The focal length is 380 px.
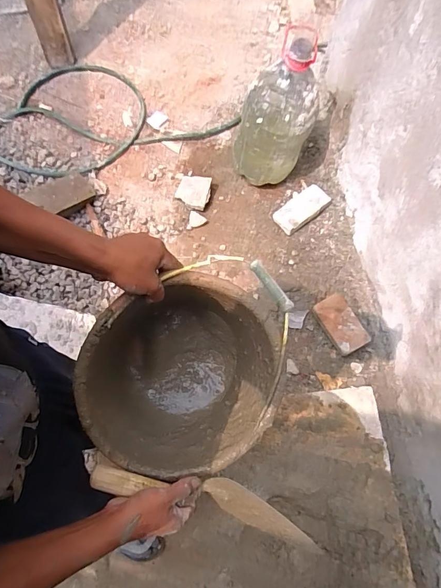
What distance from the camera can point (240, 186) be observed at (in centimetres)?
156.0

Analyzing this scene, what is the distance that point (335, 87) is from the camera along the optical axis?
1466 millimetres

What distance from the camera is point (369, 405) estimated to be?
120.6 centimetres

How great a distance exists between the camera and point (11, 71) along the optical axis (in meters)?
1.650

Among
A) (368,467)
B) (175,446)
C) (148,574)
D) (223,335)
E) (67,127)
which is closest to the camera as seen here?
(175,446)

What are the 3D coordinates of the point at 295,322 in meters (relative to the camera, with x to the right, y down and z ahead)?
(0.253, 0.128, 1.355)

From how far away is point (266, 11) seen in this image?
1799mm

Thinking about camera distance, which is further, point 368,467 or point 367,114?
point 367,114

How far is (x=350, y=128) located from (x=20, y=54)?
1.317 meters

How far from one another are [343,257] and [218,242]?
448 millimetres

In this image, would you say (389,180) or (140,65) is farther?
(140,65)

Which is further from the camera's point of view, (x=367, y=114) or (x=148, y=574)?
(x=367, y=114)

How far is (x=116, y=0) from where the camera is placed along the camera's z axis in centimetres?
174.4

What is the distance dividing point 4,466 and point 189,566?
970mm

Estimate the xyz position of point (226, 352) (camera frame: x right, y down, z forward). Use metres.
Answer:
(0.006, 0.115, 0.668)

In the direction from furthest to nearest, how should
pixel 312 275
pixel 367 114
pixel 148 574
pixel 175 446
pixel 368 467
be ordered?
pixel 312 275, pixel 367 114, pixel 368 467, pixel 148 574, pixel 175 446

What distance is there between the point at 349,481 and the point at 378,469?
98 millimetres

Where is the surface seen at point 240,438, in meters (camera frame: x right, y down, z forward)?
(0.026, 0.212, 0.511)

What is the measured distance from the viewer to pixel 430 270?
40.76 inches

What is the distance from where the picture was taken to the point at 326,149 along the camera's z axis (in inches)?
61.85

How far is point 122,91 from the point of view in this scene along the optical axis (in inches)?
65.62

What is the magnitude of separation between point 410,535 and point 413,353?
54.7 cm

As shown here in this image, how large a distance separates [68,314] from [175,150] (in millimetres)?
801
